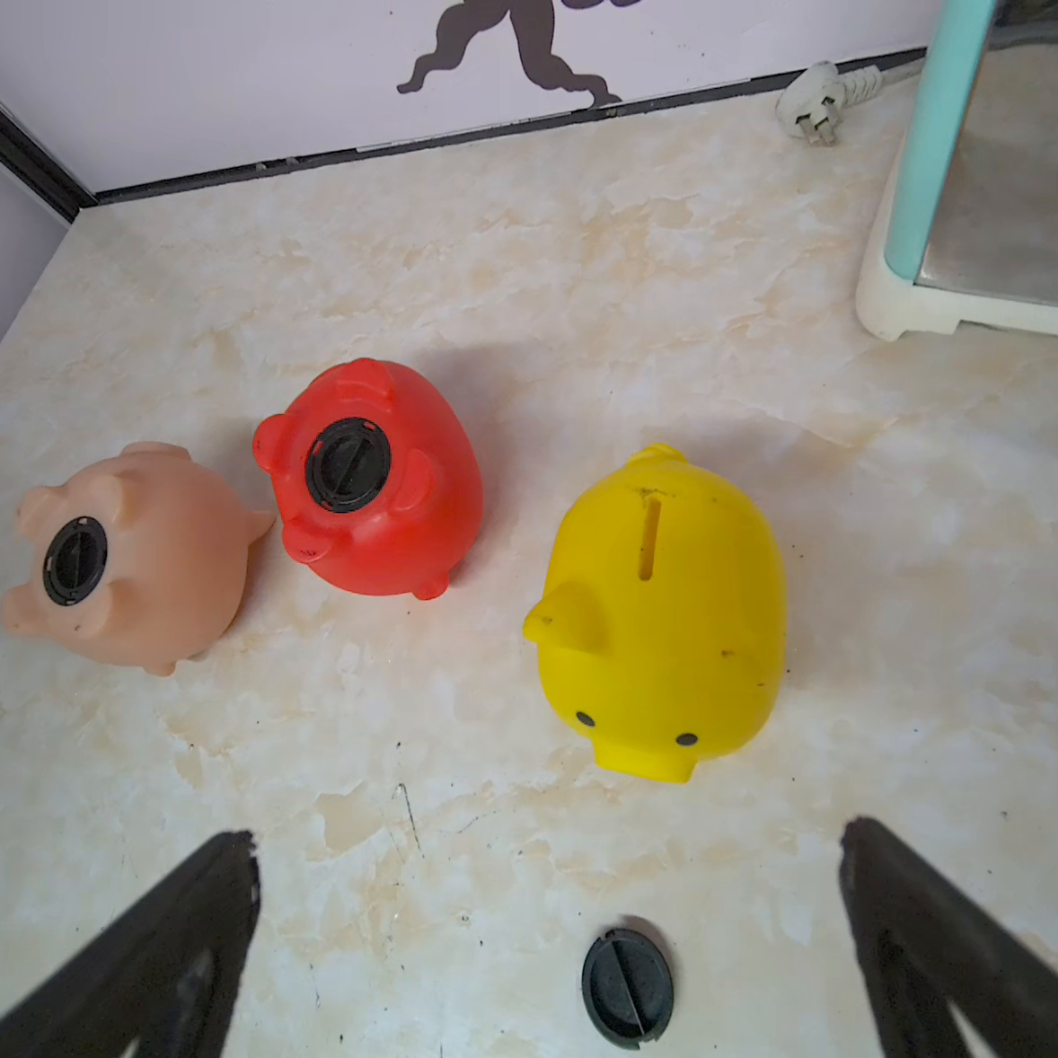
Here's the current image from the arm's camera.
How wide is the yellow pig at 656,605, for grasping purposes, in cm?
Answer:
10.3 cm.
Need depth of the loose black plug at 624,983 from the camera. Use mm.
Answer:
249 mm.
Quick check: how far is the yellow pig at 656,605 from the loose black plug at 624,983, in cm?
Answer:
15.8 cm.
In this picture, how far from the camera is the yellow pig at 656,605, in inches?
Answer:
8.1 in.
